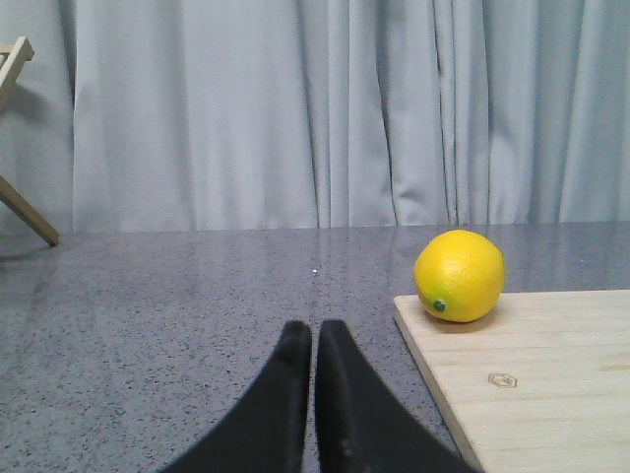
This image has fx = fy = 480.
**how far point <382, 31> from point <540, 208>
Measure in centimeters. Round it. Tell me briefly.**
I get 37 cm.

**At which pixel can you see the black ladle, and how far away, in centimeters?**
This photo doesn't show any black ladle.

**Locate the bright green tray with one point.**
I can't see the bright green tray here.

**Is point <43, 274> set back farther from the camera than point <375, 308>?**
Yes

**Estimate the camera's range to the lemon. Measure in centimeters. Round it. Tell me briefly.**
Approximately 35 cm.

